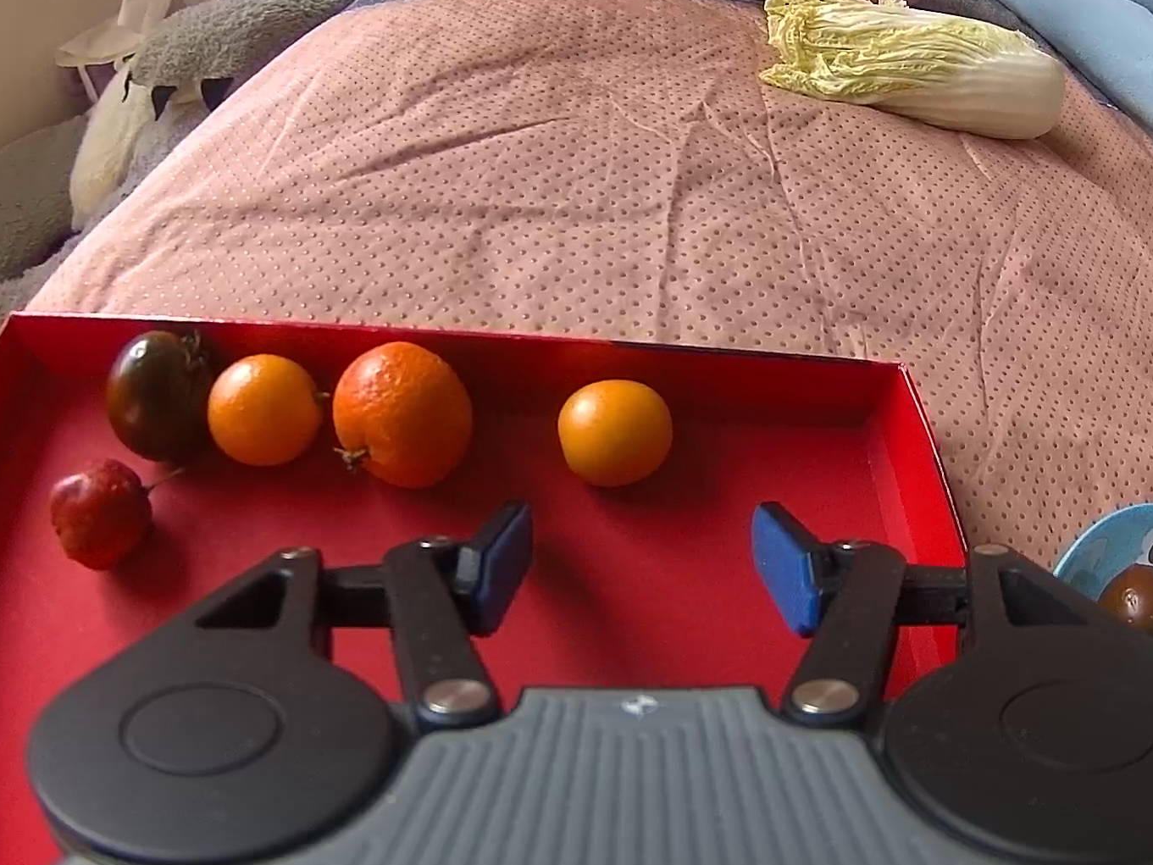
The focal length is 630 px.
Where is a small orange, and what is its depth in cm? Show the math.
Position in the image: (612, 424)
Edge pixels: (561, 445), (670, 418)
Size in pixels = sqrt((670 - 561)**2 + (445 - 418)**2) = 112 px
Real size ~ 3.1 cm
Depth = focal length * real size / size in pixels = 630 * 3.1 / 112 = 17.4 cm
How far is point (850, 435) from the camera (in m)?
0.205
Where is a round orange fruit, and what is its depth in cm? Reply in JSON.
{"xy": [263, 401], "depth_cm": 15.5}
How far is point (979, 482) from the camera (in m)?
0.201
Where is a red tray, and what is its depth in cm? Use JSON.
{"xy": [640, 588], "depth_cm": 16.6}
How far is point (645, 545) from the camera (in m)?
0.174
